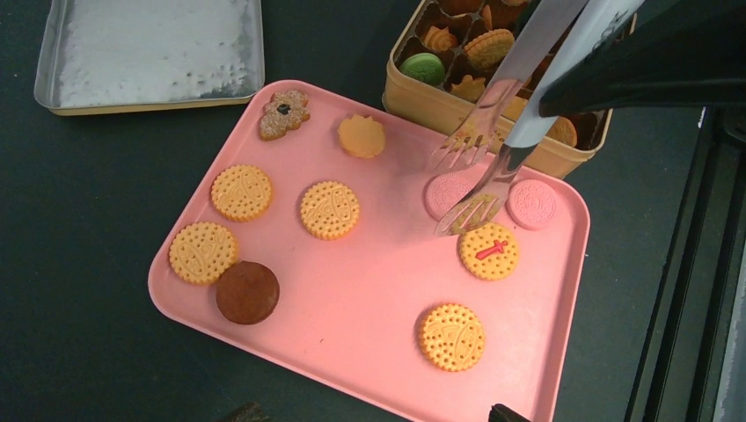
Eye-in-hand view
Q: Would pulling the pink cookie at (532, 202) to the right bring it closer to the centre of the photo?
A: no
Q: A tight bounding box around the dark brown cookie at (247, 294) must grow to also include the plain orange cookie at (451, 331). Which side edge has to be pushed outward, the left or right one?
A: right
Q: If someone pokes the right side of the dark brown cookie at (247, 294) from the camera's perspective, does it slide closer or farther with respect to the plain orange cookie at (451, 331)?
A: farther
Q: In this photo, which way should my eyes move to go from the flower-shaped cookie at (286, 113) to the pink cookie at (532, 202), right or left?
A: right
